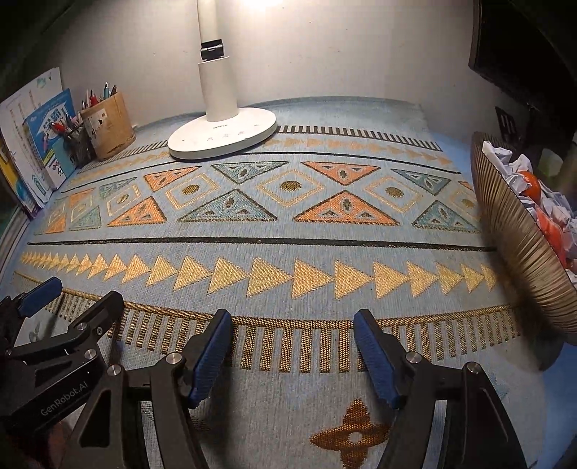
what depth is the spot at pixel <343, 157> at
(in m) Somewhere near 0.229 m.
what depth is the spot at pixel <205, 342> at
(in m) Somewhere near 0.085 m.
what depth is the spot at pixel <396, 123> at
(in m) Somewhere near 0.295 m.
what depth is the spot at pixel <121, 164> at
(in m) Somewhere near 0.266 m.
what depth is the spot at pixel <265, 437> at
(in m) Somewhere near 0.085 m.
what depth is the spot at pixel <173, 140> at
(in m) Somewhere near 0.250 m.
